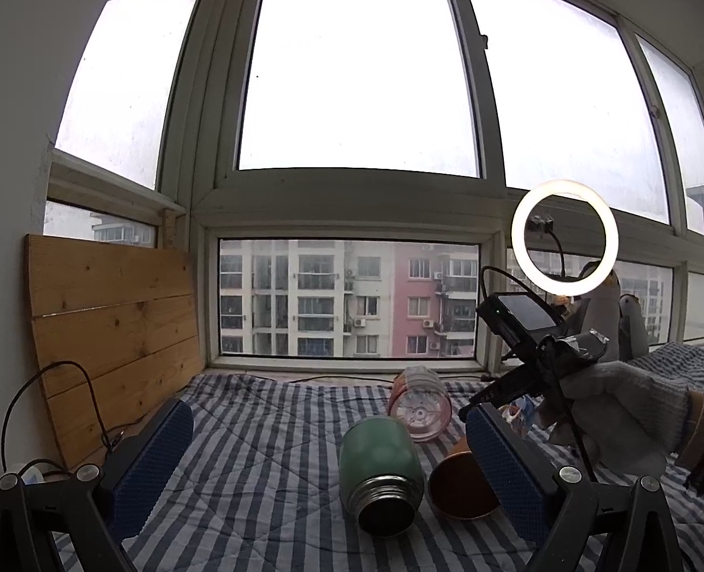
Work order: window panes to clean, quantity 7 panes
(1) Say which is nearer to the lens: the point at (298, 69) or the point at (554, 190).
Solution: the point at (554, 190)
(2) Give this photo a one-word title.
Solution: Windowsill
(3) Which is nearer to us in this shot, the point at (225, 337) or the point at (296, 434)?
Solution: the point at (296, 434)
(4) Can you see whether the green flask at (380, 470) or the wooden board at (112, 323) is farther from the camera?
Solution: the wooden board
(5) What distance is the point at (361, 189) from the camera at?
Solution: 0.703 m
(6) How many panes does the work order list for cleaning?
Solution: 7 panes
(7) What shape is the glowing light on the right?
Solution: A ring
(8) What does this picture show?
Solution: Several containers, including an open green one, lie on a striped cloth by a row of windows, with gripper jaws in the foreground and apartment buildings outside.
